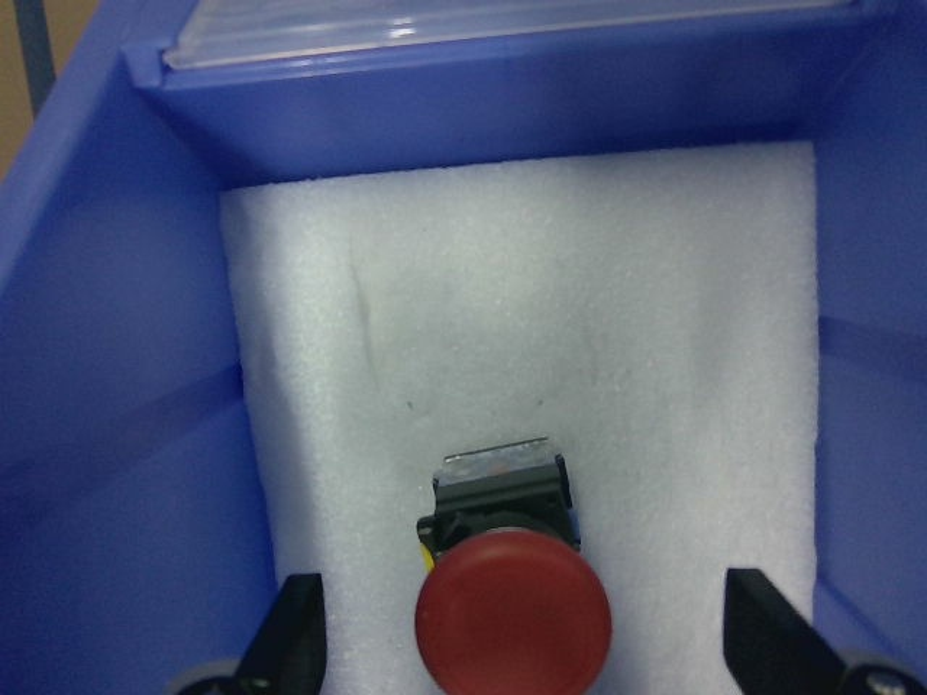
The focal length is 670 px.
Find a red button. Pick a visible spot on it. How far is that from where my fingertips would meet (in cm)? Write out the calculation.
Where the fingertips would meet: at (519, 590), depth ≈ 16.0 cm
Red button: at (513, 616), depth ≈ 12.7 cm
Ahead = object depth - fingertip depth = 12.7 - 16.0 = -3.3 cm
Right of the fingertips ≈ -0.4 cm
Down from the fingertips ≈ -0.7 cm
Straight-line distance = √(ahead² + right² + down²) = √((-3.3)² + (-0.4)² + (-0.7)²) = 3.4 cm
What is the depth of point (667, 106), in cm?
17.7
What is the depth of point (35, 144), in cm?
13.4
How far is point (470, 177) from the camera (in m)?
0.194
